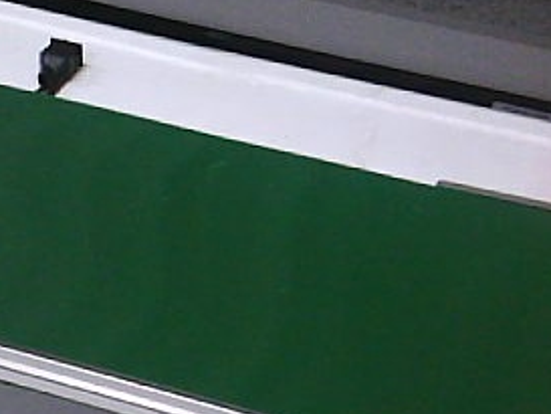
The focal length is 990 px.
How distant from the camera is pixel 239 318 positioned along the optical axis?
37.6cm

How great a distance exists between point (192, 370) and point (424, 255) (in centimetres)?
11.4

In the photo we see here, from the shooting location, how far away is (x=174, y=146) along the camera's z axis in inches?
17.81

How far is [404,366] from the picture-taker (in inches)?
14.40

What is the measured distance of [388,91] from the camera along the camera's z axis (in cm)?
63.1

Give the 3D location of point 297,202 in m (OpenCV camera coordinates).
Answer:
(0.009, -0.002, 0.430)

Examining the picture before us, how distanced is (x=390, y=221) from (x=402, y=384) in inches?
3.50

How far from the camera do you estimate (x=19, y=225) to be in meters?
0.405

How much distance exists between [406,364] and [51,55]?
1.135ft

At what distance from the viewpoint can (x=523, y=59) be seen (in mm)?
613

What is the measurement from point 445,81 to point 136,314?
0.330 metres

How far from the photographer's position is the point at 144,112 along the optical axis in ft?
1.956

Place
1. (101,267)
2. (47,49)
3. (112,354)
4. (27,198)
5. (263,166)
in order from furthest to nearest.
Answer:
(47,49)
(263,166)
(27,198)
(101,267)
(112,354)

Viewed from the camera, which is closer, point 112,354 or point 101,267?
point 112,354

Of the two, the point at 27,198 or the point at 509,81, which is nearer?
the point at 27,198

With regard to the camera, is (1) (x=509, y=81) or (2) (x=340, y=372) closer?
(2) (x=340, y=372)

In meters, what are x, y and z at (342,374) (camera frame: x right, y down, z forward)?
(0.024, 0.061, 0.360)

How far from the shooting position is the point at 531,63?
0.614 m

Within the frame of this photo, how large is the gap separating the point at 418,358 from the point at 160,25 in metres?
0.367

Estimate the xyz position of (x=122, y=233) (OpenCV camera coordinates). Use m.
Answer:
(-0.063, 0.011, 0.406)

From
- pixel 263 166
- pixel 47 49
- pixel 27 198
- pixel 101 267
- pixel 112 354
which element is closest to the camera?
pixel 112 354

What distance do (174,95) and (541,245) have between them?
270mm

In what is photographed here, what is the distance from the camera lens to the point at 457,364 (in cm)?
36.9
